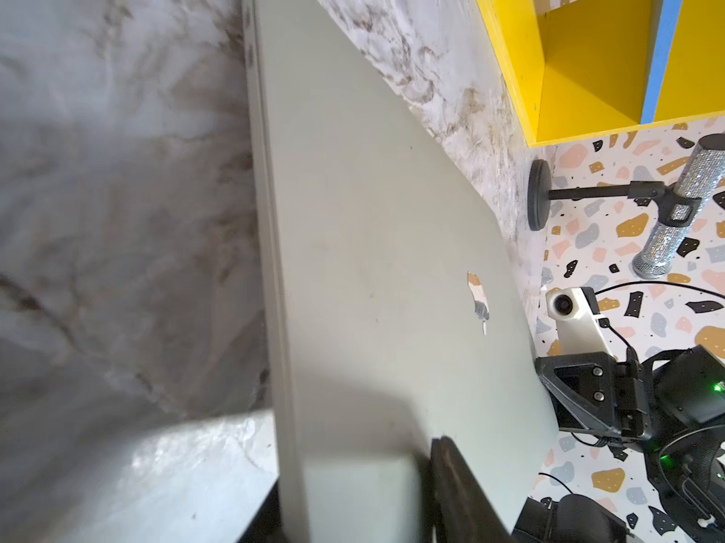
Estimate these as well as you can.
**What depth does the camera see the laptop lid at [372, 235] at? Tell me briefly.**
Relative to the camera, the laptop lid at [372, 235] sits at a depth of 11.0 cm.

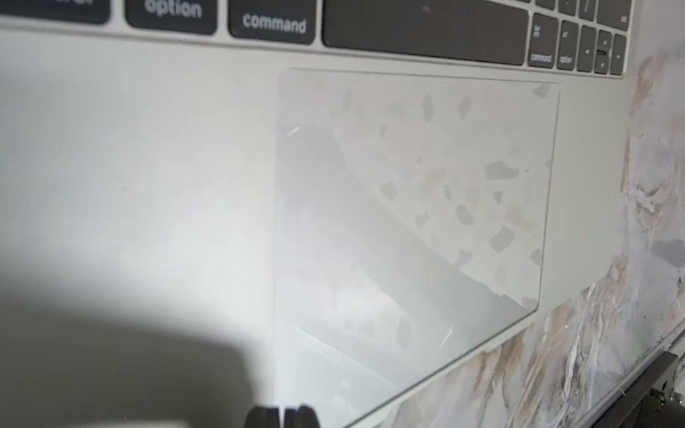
**What depth does the camera see the trackpad at [410, 199] at? Tell me briefly.**
Relative to the camera, the trackpad at [410, 199] sits at a depth of 13.4 cm.

